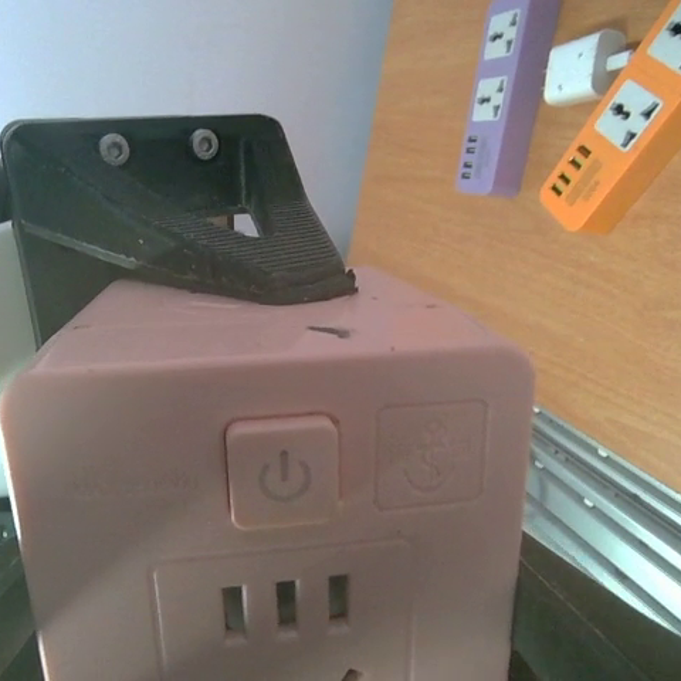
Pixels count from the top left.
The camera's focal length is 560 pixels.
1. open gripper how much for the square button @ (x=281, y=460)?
Approximately 12 millimeters
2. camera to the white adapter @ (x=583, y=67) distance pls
Approximately 386 millimeters
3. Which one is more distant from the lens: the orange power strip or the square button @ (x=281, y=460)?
The orange power strip
